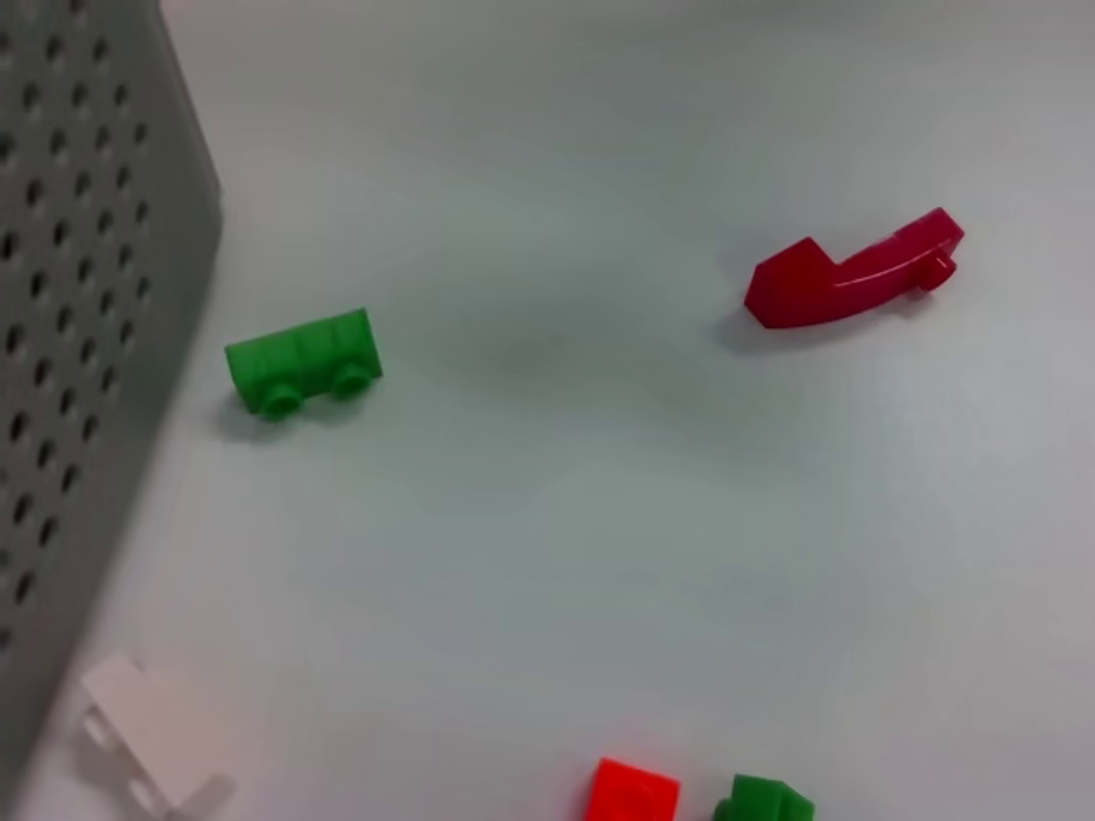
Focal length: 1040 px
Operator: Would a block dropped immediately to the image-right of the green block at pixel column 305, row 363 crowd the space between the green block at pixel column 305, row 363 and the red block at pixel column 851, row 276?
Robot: yes
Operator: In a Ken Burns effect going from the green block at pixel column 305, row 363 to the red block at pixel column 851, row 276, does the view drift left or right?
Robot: right
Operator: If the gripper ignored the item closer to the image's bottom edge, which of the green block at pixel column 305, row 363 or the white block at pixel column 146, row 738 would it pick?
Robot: the green block
